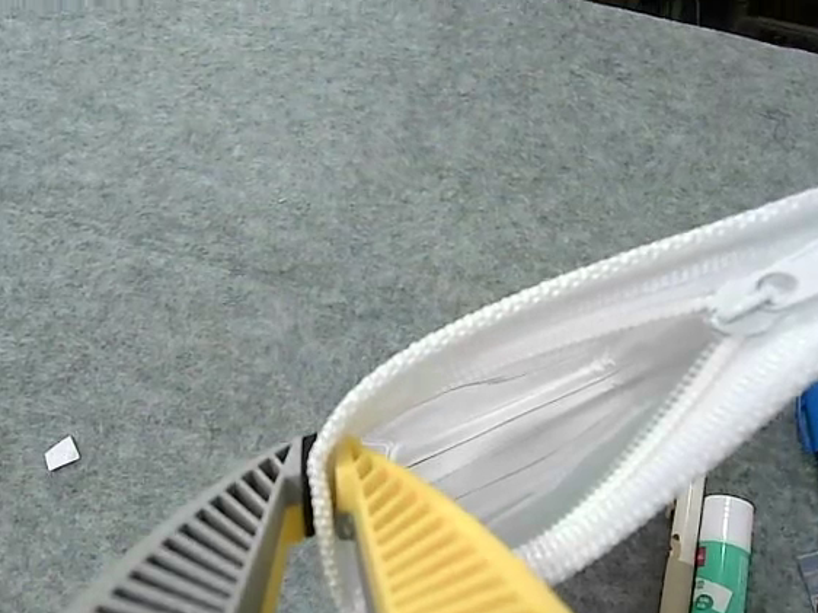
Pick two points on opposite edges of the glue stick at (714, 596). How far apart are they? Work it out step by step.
True size ≈ 2.1 cm
Edge pixels: (693, 594), (745, 599)
Apparent size = sqrt((745 - 693)^2 + (599 - 594)^2) = 52 px
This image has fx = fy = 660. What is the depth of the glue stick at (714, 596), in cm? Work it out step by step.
Depth = focal length * true size / apparent size = 660 * 2.1 / 52 = 26.7 cm
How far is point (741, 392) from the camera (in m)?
0.125
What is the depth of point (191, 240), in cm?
36.9
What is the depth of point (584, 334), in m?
0.135
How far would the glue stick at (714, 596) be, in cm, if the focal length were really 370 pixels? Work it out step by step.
Depth = focal length * true size / apparent size = 370 * 2.1 / 52 = 14.9 cm
